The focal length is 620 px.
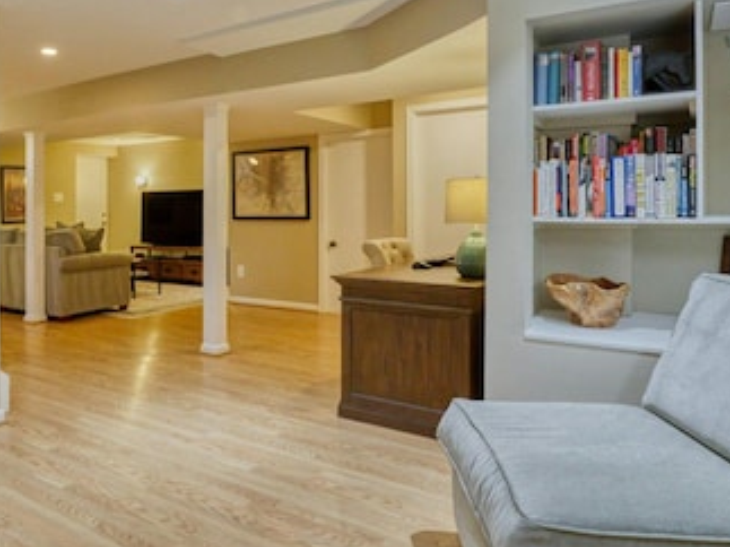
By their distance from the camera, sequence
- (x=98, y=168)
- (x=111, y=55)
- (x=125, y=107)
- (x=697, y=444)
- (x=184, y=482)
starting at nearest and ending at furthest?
1. (x=697, y=444)
2. (x=184, y=482)
3. (x=111, y=55)
4. (x=125, y=107)
5. (x=98, y=168)

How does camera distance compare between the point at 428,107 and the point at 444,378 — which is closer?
the point at 444,378

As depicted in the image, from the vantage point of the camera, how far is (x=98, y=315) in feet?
19.6

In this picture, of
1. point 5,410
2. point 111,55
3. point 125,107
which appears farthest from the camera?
point 125,107

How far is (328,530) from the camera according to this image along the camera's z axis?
7.52ft

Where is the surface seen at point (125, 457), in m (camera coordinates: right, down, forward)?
(-1.09, 0.83, 2.72)

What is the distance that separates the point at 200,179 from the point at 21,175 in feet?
8.90

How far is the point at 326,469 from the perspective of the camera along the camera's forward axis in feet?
9.18

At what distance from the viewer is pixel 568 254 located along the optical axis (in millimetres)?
3025

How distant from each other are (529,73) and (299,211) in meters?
4.42

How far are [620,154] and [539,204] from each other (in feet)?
1.14

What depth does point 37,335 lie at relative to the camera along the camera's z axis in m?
4.95

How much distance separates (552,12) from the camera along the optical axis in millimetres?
2509

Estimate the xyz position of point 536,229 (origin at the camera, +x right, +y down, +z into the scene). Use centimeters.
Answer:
(72, -21, 293)

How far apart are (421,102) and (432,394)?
9.81 feet

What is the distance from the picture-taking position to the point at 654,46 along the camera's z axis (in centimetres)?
288

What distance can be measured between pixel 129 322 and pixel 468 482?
472 cm

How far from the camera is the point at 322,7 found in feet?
10.6

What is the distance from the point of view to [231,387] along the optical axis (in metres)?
3.87

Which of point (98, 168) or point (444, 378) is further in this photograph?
point (98, 168)

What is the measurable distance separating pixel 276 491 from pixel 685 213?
1853 mm

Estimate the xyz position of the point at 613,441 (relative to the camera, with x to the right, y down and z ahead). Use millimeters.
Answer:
(616, 423, 1836)

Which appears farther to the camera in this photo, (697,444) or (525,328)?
(525,328)
